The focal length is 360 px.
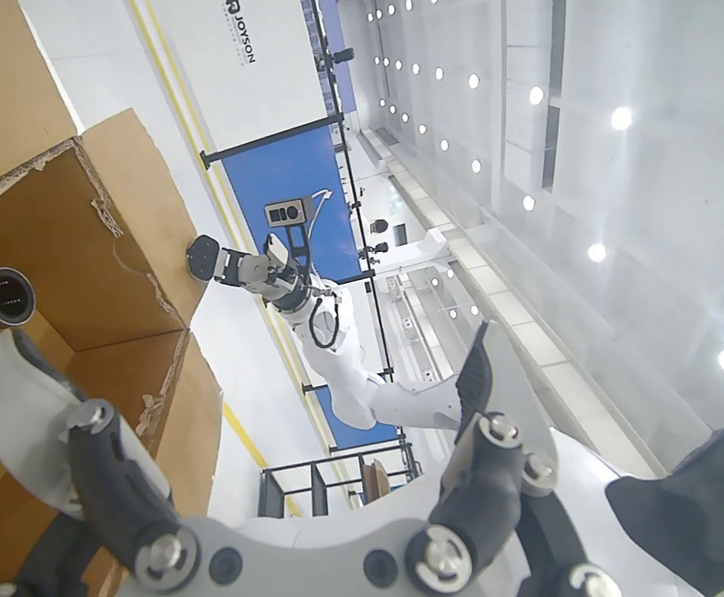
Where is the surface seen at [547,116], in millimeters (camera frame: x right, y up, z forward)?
(2566, 2521, 5416)

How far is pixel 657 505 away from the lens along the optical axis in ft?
1.42

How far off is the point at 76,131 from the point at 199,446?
0.32m

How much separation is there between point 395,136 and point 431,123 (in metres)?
0.73

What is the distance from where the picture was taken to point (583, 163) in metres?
5.20

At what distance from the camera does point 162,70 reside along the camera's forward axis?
2.36m

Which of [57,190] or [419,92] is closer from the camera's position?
[57,190]

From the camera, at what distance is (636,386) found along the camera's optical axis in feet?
16.23

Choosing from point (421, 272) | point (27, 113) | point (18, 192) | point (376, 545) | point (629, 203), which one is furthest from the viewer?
point (421, 272)

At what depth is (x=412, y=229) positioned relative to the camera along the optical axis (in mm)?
7061

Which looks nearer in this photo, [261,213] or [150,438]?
[150,438]

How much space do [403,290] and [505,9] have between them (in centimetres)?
423.2

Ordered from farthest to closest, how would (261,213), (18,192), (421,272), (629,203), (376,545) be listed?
(421,272)
(629,203)
(261,213)
(18,192)
(376,545)

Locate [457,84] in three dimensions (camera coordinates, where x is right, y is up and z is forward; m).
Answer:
(1.641, 3.702, 6.587)

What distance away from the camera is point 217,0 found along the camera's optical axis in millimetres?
2202

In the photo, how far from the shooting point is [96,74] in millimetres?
1603

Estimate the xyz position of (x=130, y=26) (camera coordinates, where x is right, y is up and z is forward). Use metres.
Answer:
(-1.439, 1.731, 2.060)

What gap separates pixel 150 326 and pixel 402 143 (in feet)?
26.55

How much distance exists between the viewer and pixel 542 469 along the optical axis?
0.283 feet

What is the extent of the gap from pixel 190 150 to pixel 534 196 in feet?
17.14

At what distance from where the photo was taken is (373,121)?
24.578ft

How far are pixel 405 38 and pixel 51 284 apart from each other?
8053mm

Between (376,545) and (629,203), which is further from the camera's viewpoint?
(629,203)
